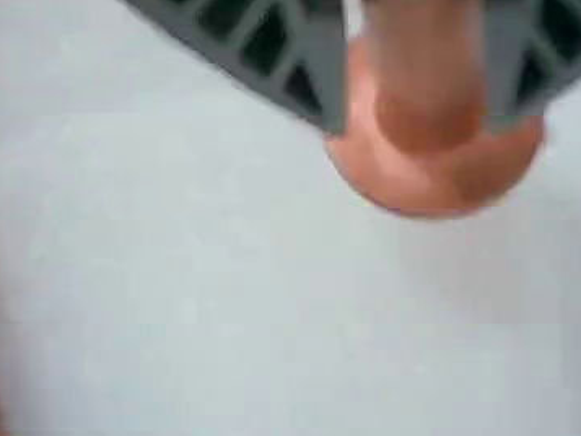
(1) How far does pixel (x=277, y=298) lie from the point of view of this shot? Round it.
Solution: About 0.19 m.
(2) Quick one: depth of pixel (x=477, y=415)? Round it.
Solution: About 0.19 m.
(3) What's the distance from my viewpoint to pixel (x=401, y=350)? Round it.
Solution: About 0.19 m.
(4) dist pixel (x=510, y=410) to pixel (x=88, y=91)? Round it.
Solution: About 0.13 m.
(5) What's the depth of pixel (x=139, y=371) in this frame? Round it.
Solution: About 0.19 m.
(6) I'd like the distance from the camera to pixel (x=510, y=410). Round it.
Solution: About 0.19 m.
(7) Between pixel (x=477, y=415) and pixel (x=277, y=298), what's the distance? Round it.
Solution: About 0.06 m.
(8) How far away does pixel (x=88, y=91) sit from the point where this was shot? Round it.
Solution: About 0.18 m.
